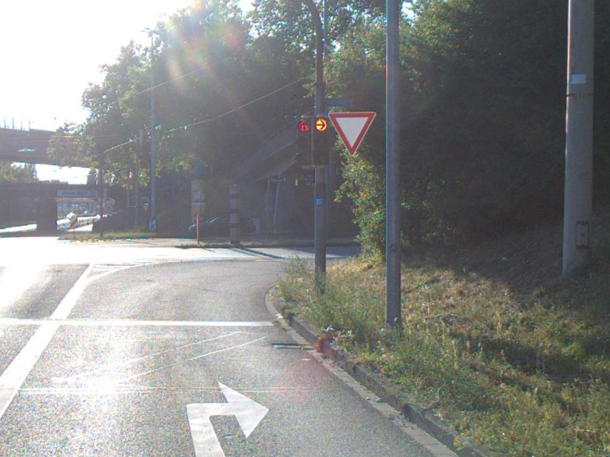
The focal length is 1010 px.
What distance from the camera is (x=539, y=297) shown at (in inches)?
513

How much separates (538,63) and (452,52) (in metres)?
1.72

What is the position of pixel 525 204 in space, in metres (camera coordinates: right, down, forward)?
(3.83, -0.41, 18.02)

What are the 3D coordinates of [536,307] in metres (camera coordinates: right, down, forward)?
(2.75, 0.91, 12.34)

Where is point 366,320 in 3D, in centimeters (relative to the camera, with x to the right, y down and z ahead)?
(72, 103, 1194)

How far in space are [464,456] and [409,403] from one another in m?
1.44

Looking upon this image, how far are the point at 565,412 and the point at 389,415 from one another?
1386mm

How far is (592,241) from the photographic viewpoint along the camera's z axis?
14.5 meters

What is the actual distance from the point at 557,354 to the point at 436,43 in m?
11.1

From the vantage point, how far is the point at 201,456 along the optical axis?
21.8 feet

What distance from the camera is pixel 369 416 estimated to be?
7.93 meters

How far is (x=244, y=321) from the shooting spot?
14997 mm

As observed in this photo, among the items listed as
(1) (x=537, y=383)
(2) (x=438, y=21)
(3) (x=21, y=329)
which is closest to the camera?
(1) (x=537, y=383)

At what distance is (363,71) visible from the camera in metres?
22.9

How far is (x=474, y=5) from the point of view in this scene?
1884 centimetres

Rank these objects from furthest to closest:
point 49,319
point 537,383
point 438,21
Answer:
point 438,21, point 49,319, point 537,383

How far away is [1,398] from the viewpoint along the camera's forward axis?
27.7 feet

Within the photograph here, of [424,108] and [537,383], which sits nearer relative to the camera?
[537,383]

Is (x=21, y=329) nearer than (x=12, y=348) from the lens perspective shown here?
No

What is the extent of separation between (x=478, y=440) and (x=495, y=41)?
13.9m

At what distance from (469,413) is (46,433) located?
311cm

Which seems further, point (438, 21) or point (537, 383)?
point (438, 21)

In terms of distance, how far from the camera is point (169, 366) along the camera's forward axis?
1028 centimetres
